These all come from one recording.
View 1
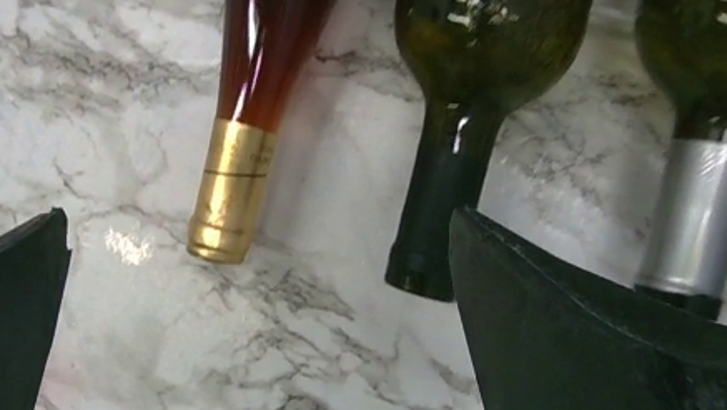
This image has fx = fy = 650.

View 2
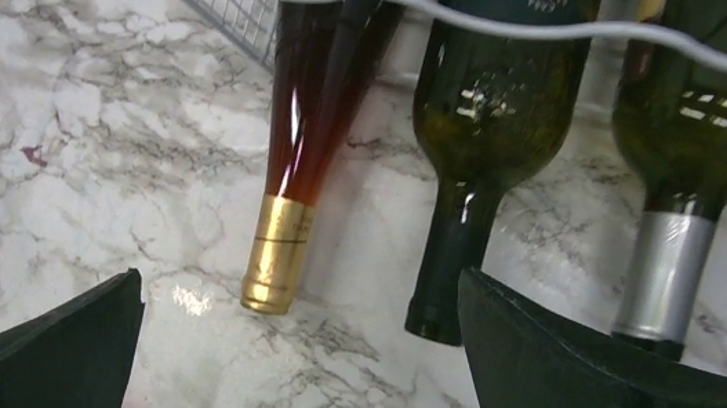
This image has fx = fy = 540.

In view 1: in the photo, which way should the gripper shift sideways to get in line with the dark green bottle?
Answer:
right
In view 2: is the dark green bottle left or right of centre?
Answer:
right
